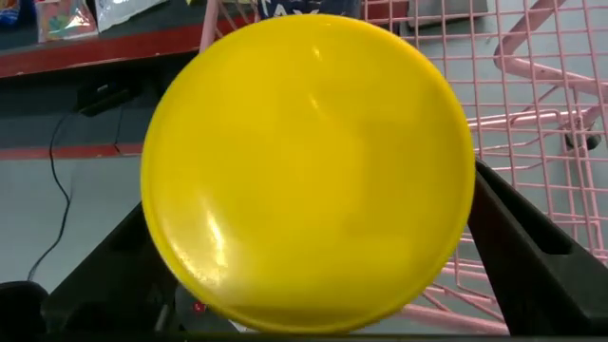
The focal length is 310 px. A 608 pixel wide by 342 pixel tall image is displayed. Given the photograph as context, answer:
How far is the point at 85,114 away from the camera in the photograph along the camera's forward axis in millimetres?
1029

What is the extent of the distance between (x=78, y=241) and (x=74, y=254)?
44mm

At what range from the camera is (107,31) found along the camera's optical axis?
0.532m

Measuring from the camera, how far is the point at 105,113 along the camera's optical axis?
102.0cm

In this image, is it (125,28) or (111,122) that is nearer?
(125,28)

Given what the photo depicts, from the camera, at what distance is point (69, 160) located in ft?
3.706

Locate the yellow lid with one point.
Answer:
(309, 171)

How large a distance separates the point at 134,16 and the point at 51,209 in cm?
94.2

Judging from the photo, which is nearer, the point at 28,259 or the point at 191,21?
the point at 191,21

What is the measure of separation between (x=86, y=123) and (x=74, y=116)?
0.065 metres

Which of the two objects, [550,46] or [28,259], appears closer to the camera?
[550,46]

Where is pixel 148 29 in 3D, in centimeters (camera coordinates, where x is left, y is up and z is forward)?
(25.0, 23.7, 51.3)

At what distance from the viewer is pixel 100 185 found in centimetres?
108.3

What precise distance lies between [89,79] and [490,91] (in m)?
1.254

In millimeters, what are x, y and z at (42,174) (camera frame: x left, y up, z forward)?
(948, -2, 1152)

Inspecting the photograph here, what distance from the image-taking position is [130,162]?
1057mm

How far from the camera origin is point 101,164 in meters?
1.091

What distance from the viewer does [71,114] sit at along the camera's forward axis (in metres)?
1.061
